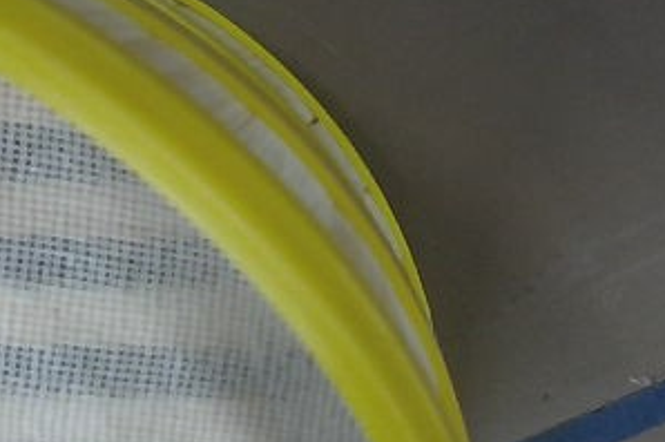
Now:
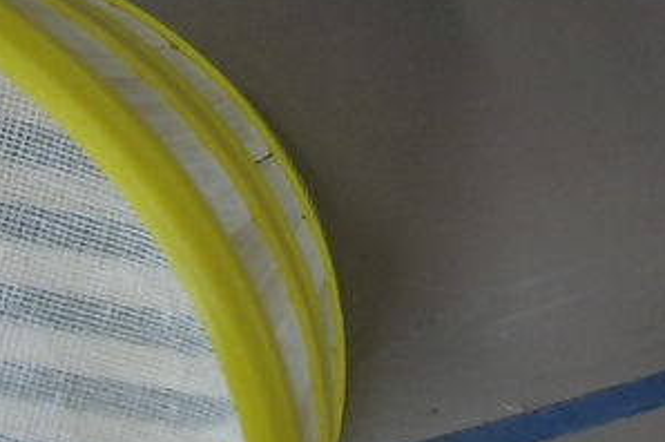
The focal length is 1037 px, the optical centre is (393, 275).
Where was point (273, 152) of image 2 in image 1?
[317, 115]
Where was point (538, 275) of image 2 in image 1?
[651, 217]
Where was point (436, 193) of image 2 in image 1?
[515, 134]
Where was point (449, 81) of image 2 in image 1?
out of view
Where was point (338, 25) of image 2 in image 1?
out of view
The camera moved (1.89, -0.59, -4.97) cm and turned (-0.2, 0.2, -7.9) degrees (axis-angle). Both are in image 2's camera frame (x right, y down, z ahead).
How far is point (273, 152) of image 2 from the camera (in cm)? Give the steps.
Same point in image 1: (317, 115)
Lens distortion: small
With the camera's turn undone = (317, 115) rotated by (0.2, -0.2, 7.9) degrees = (336, 102)
Shift in x = 336 − 273 = 63 px
Pixels from centre = 336 − 393 = -57 px
Depth = (focal length × move right − pixels from centre × move ahead) / shift = (1037 × 1.89 − (-57) × (-4.97)) / 63 = (1959.93 − 283.29) / 63 = 1676.64 / 63 = 26.6 cm
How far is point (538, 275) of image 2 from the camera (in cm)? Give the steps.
Same point in image 1: (651, 217)
Lens distortion: small
With the camera's turn undone = (651, 217) rotated by (0.2, -0.2, 7.9) degrees = (653, 249)
Shift in x = 653 − 538 = 115 px
Pixels from centre = 653 − 393 = 260 px
Depth = (focal length × move right − pixels from centre × move ahead) / shift = (1037 × 1.89 − 260 × (-4.97)) / 115 = (1959.93 − (-1292.2)) / 115 = 3252.13 / 115 = 28.3 cm
